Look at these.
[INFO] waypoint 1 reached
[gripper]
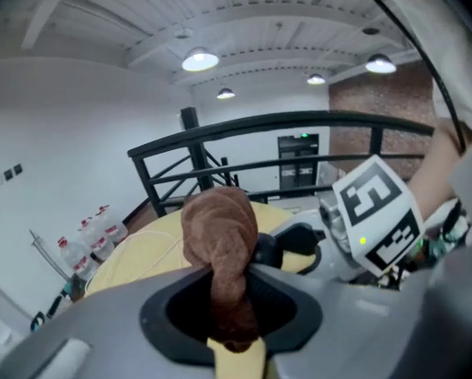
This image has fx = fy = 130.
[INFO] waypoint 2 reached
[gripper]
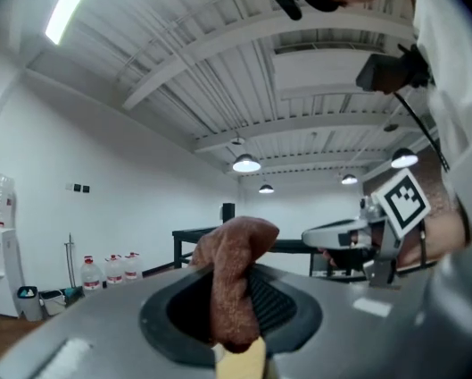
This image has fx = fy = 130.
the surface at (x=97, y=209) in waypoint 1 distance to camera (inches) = 45.4
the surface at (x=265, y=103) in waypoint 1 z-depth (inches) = 187.2
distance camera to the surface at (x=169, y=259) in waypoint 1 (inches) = 10.2
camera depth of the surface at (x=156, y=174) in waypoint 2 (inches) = 82.1
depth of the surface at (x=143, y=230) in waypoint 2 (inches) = 68.8
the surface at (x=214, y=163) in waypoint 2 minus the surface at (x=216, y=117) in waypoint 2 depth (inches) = 63.7
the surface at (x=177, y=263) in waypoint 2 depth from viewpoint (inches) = 36.0
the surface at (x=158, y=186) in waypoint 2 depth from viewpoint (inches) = 84.0
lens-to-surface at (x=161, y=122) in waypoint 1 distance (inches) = 102.9
